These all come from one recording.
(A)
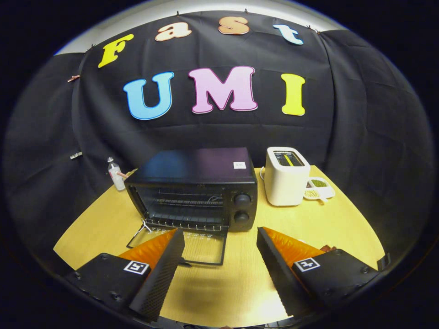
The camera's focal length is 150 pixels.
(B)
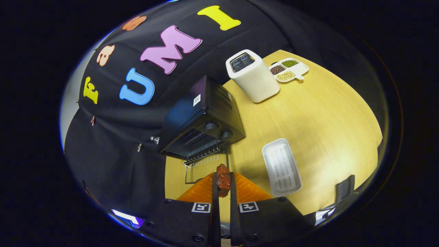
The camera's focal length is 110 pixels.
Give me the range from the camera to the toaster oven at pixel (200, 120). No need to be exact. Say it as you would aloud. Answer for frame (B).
twenty-seven centimetres

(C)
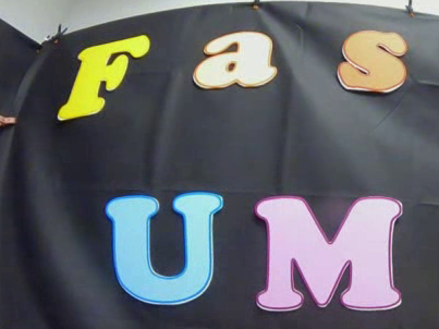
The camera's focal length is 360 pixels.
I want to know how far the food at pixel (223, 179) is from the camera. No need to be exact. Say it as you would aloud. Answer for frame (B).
twelve centimetres

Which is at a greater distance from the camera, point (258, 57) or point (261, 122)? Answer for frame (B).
point (261, 122)

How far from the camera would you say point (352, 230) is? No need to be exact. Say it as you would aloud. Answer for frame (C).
seventy-eight centimetres

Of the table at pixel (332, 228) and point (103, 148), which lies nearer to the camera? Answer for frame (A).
the table at pixel (332, 228)

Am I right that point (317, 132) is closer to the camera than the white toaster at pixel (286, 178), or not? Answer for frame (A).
no

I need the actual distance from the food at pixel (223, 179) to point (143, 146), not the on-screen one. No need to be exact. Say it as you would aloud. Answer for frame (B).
one hundred nine centimetres

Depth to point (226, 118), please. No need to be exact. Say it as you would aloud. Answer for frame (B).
thirty-one centimetres

